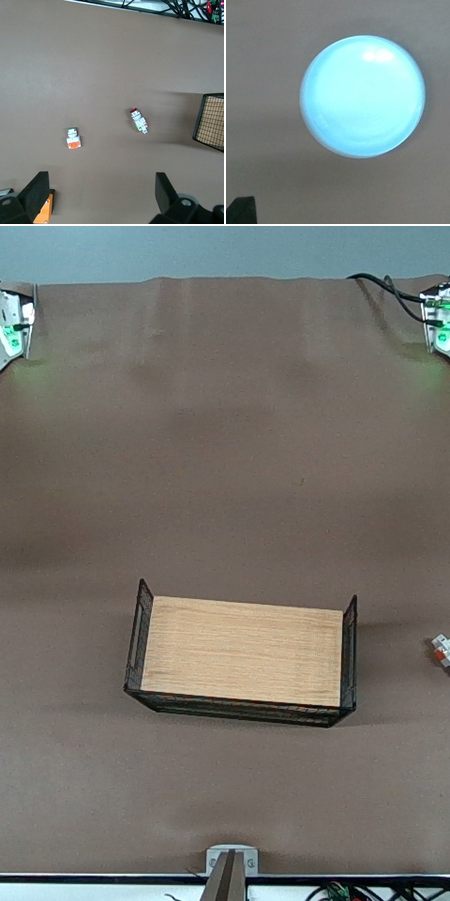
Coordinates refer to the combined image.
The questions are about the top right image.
(1) Width of the plate at [362, 95] please. Tell me briefly.
Solution: From the image, the width of the plate at [362, 95] is estimated at 19.3 cm.
